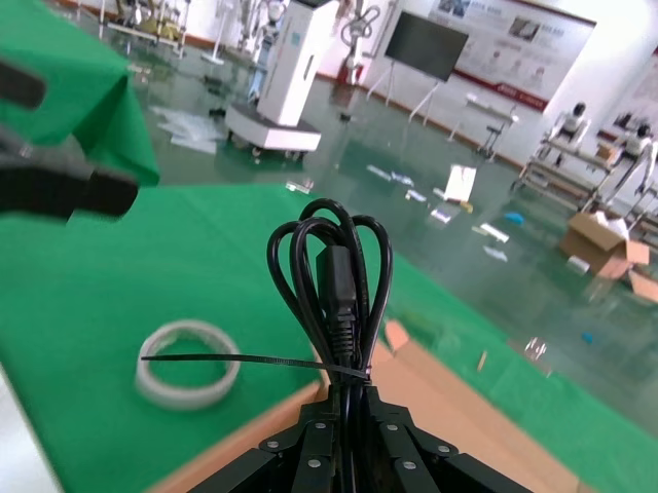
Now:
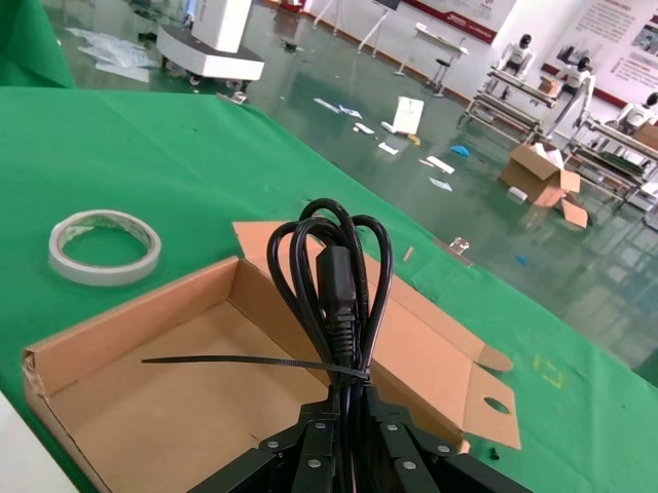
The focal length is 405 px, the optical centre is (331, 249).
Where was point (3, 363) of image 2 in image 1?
out of view
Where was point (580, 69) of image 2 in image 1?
[640, 136]
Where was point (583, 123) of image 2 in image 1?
[647, 190]
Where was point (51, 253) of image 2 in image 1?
[138, 374]
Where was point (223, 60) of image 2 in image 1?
[284, 133]
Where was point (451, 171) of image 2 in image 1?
[506, 239]
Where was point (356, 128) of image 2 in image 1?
[408, 196]
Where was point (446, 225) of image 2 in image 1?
[502, 298]
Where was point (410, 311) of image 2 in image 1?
[491, 436]
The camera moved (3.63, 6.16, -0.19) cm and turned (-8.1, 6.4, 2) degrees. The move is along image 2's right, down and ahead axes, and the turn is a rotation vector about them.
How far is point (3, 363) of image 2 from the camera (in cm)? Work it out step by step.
Same point in image 1: out of view, so can't triangulate
Depth ≈ 26.3 cm
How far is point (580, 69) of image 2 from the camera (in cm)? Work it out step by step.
Same point in image 1: (640, 136)
Lens distortion: small
Corrected for the turn = (640, 136) rotated by (8.1, -6.4, -2) degrees = (582, 73)
Disparity in y = 73 - 69 = 4 px, too small to triangulate
Depth ≈ 592.8 cm
